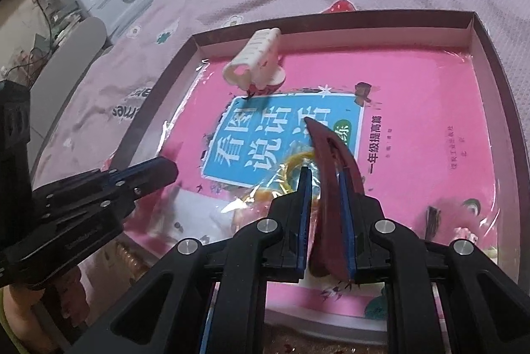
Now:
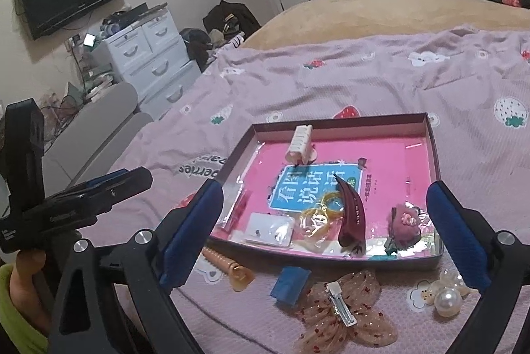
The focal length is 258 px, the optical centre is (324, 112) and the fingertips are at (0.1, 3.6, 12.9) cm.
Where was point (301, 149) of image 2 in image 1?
[250, 60]
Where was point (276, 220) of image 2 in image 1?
[210, 204]
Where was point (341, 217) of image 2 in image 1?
[316, 211]
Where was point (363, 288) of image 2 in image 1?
out of view
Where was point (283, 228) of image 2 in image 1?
[218, 221]
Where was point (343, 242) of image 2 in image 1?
[317, 271]
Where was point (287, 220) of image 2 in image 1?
[226, 205]
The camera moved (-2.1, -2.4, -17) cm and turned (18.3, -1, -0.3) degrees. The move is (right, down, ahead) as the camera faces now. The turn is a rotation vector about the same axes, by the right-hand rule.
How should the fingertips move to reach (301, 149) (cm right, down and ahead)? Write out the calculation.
Same point in image 1: (250, 60)
Lens distortion: small
Without the rotation = (250, 60) rotated by (-18.3, 1, 0.3) degrees = (256, 143)
Parallax in x = 256 - 301 = -45 px
Pixels from centre = 256 - 324 = -68 px
Depth = (focal length * move right - pixels from centre * move ahead) / parallax = (258 * (-2.1) - (-68) * (-17)) / (-45) = (-541.8 - 1156) / (-45) = -1697.8 / (-45) = 37.7 cm
Right of the camera = (x - centre x) * depth / focal length = (301 - 324) * 37.7 / 258 = -3.4 cm
Down from the camera = (y - centre y) * depth / focal length = (149 - 112) * 37.7 / 258 = 5.4 cm
From the fingertips = (right, down, depth) - fingertips = (-3.4, 5.4, 37.7) - (0.1, 3.6, 12.9) = (-3.5, 1.8, 24.8) cm
Between the fingers? no
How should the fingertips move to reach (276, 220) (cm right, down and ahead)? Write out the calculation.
Same point in image 1: (210, 204)
Lens distortion: noticeable, but triangulation still works here
Without the rotation = (210, 204) rotated by (-18.3, 1, 0.3) degrees = (193, 311)
Parallax in y = 311 - 220 = 91 px
Pixels from centre = 311 - 112 = 199 px
Depth = (focal length * move down - pixels from centre * move ahead) / parallax = (258 * (-2.4) - 199 * (-17)) / 91 = (-619.2 - (-3383)) / 91 = 2763.8 / 91 = 30.4 cm
Right of the camera ≈ -6.1 cm
Down from the camera ≈ 13.6 cm
From the fingertips = (right, down, depth) - fingertips = (-6.1, 13.6, 30.4) - (0.1, 3.6, 12.9) = (-6.2, 10.0, 17.5) cm
Between the fingers? no
